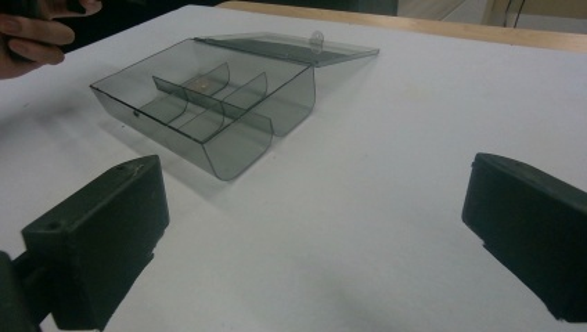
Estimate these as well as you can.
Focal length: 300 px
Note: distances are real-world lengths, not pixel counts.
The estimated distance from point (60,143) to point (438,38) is 0.437 metres.
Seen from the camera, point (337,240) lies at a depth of 0.180 metres.
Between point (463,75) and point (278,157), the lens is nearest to point (278,157).
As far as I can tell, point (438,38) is 0.359 metres from the camera.
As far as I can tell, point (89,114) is 0.345 metres from the camera.
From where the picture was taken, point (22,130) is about 0.338 metres away.
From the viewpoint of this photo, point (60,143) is 0.307 metres away.
